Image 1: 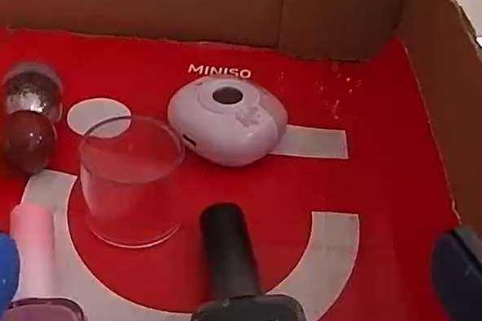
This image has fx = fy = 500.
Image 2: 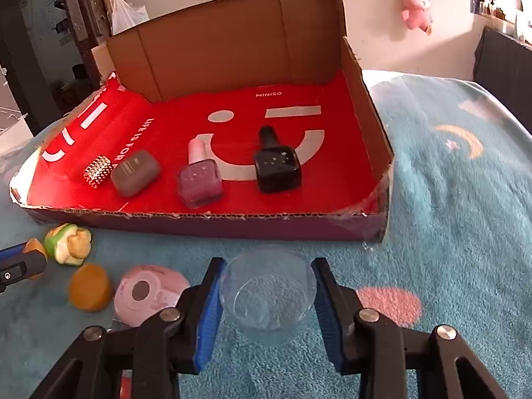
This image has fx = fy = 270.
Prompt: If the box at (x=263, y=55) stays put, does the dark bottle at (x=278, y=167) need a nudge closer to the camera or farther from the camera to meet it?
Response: Farther

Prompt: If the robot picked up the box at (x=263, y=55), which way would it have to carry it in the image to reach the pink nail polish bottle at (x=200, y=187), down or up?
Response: Down

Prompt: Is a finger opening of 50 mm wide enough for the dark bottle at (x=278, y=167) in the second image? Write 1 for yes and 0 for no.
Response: 1

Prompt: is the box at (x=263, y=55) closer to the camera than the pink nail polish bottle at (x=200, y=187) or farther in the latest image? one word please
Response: Farther

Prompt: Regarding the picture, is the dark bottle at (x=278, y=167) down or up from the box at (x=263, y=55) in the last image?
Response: Down

